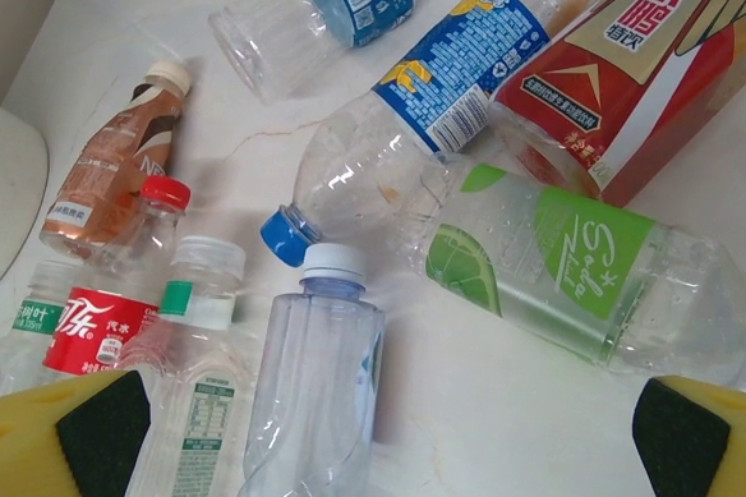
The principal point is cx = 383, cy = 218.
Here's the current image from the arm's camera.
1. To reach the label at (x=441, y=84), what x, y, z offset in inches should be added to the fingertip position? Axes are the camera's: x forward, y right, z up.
[5.6, 1.0, 3.8]
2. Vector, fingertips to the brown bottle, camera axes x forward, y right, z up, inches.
[9.1, -7.5, 1.6]
